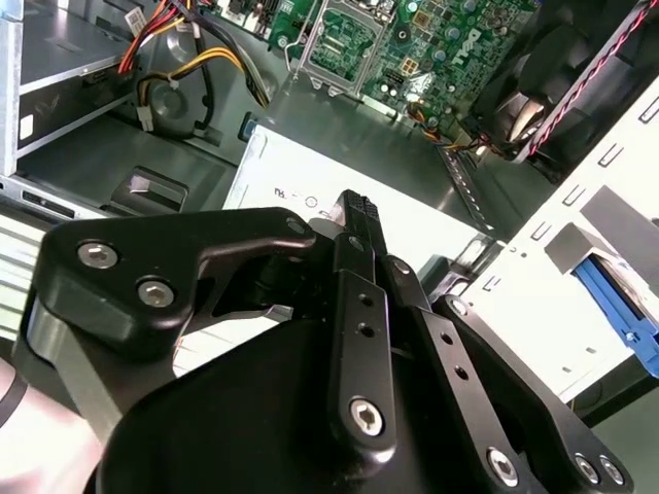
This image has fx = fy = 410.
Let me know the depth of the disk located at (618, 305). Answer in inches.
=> Approximately 12.5 inches.
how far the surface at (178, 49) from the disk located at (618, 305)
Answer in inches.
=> Approximately 15.7 inches.
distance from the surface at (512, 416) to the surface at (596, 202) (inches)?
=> Approximately 12.8 inches.
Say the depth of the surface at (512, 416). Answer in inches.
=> Approximately 3.7 inches.
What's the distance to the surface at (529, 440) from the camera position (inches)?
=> Approximately 3.5 inches.
